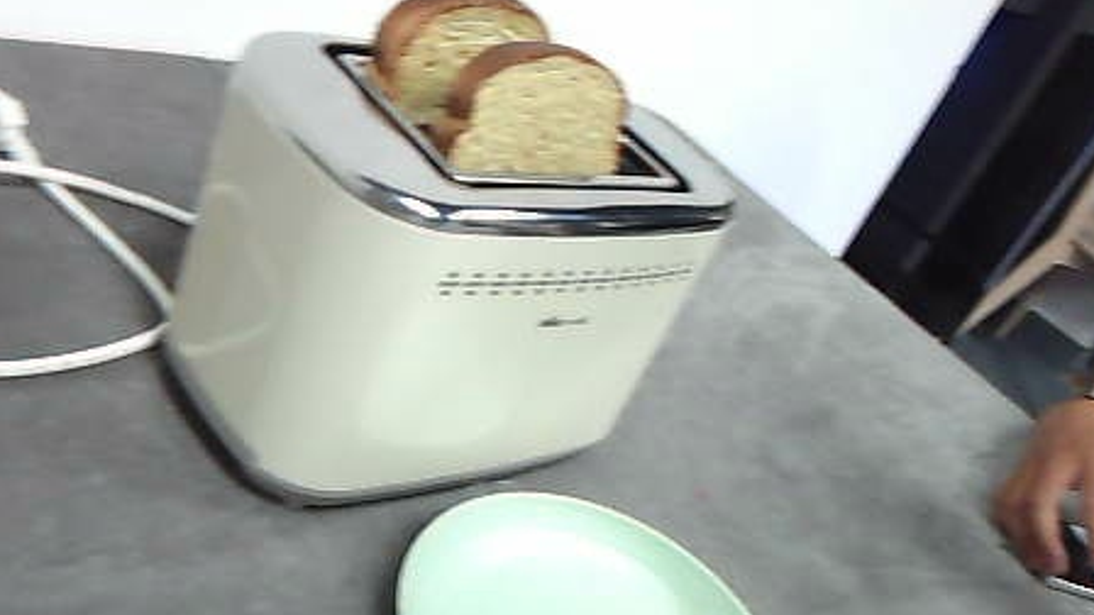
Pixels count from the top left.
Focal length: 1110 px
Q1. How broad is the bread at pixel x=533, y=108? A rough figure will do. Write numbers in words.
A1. fifty-six millimetres

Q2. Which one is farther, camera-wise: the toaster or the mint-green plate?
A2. the mint-green plate

